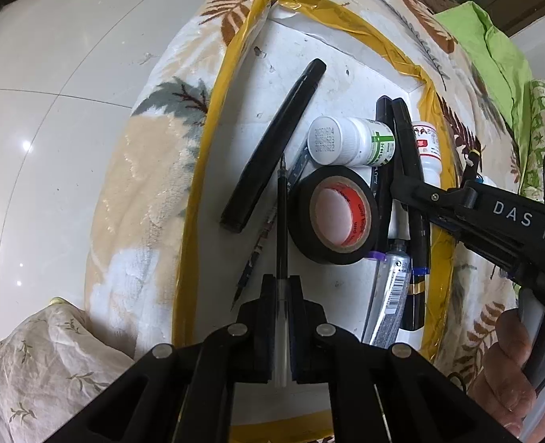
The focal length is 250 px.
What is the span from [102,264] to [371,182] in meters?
0.193

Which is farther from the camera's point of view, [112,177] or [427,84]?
[427,84]

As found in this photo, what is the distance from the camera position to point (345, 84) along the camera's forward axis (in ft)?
0.587

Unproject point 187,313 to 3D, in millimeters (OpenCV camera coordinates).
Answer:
(-35, 38, 91)

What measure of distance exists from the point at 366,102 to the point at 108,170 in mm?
212

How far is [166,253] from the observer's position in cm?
12.7

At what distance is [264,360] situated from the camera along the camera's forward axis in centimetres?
6.8

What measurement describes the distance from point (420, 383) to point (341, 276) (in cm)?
10.4

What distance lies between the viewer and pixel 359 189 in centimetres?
15.0

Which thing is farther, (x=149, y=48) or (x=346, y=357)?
(x=149, y=48)

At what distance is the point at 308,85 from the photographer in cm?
15.0

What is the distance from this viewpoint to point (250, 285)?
0.131 m

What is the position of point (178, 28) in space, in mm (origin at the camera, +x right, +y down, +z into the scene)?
(-328, -648, 591)

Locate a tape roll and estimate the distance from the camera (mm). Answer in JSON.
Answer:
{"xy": [333, 215], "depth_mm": 152}

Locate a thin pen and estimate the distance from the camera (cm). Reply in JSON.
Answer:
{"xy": [282, 227], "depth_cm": 12.7}

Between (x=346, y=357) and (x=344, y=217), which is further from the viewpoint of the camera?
(x=344, y=217)

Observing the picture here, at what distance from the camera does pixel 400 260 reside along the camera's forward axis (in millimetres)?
150

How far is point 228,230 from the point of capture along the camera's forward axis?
128 millimetres

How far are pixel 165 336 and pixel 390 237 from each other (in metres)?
0.167
